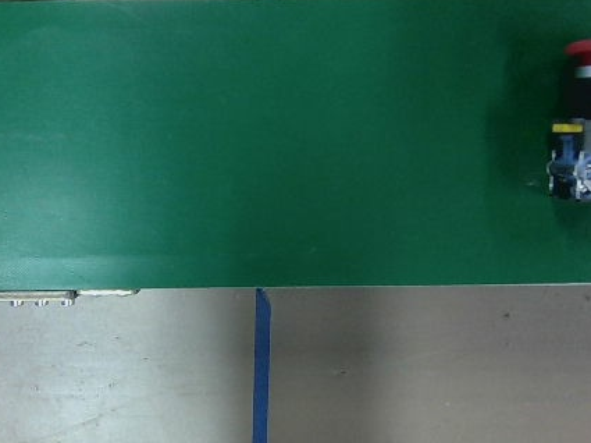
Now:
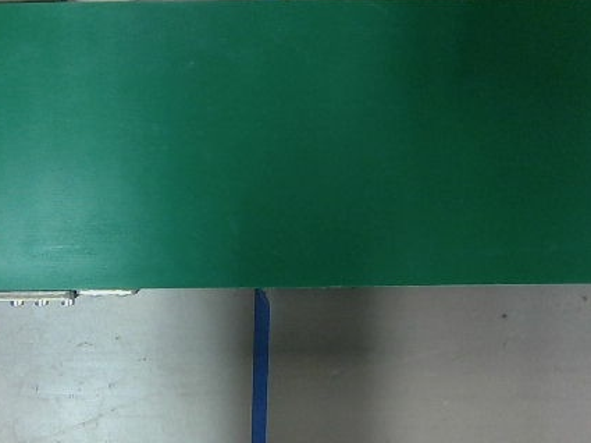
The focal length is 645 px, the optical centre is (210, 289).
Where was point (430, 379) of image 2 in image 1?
[431, 379]
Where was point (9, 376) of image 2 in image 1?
[9, 376]
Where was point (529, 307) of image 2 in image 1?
[531, 306]
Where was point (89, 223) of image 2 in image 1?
[89, 223]
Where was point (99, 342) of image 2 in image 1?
[99, 341]
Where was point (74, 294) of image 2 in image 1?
[74, 294]
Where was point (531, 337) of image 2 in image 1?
[534, 337]
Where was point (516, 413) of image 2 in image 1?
[518, 413]
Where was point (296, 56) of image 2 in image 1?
[297, 54]
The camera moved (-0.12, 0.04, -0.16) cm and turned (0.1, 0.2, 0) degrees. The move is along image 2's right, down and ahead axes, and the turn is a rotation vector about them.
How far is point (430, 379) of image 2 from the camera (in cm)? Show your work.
Same point in image 1: (431, 379)
Lens distortion: small
Without the rotation = (431, 379) rotated by (-0.1, -0.2, 0) degrees = (429, 380)
Shift in x = 429 - 430 = -1 px, too small to triangulate
Estimated depth ≈ 43.6 cm
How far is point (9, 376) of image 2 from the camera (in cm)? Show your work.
Same point in image 1: (9, 376)
Lens distortion: small
Without the rotation = (9, 376) rotated by (-0.1, -0.2, 0) degrees = (6, 377)
Shift in x = 6 - 9 = -3 px, too small to triangulate
Estimated depth ≈ 43.6 cm
